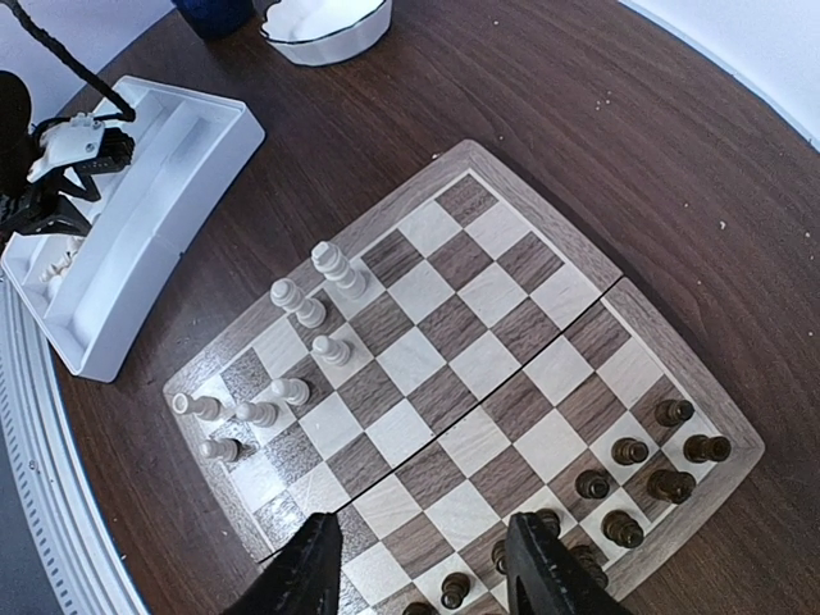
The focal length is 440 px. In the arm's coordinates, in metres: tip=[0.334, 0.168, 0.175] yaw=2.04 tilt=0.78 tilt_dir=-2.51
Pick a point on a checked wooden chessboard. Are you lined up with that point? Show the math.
Checked wooden chessboard: at (510, 355)
Going straight down, the gripper lands at: (464, 493)
Gap right in the picture: about 0.028 m
Gap up in the picture: about 0.075 m
Picture right, in the arm's axes = (cos(yaw), sin(yaw)) = (cos(2.04), sin(2.04)) = (-0.452, 0.892)
Picture up, in the arm's axes = (-sin(yaw), cos(yaw)) = (-0.892, -0.452)
Move = gap right * picture right + gap up * picture up = 0.028 * (-0.452, 0.892) + 0.075 * (-0.892, -0.452) = (-0.080, -0.009) m
Goal = tip + move = (0.334, 0.168) + (-0.080, -0.009) = (0.254, 0.159) m
Distance to move = sqrt((-0.080)^2 + (-0.009)^2) = 0.081 m
Lined up (within 0.02 m)? 0.081 >= 0.02, so no
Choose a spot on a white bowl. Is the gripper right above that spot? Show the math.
White bowl: at (331, 44)
Going straight down, the gripper lands at: (464, 493)
Gap right in the picture: about -0.097 m
Gap up in the picture: about 0.362 m
Picture right, in the arm's axes = (cos(yaw), sin(yaw)) = (cos(2.04), sin(2.04)) = (-0.452, 0.892)
Picture up, in the arm's axes = (-sin(yaw), cos(yaw)) = (-0.892, -0.452)
Move = gap right * picture right + gap up * picture up = -0.097 * (-0.452, 0.892) + 0.362 * (-0.892, -0.452) = (-0.279, -0.250) m
Goal = tip + move = (0.334, 0.168) + (-0.279, -0.250) = (0.055, -0.082) m
Distance to move = sqrt((-0.279)^2 + (-0.250)^2) = 0.375 m
Lined up (within 0.02 m)? 0.375 >= 0.02, so no
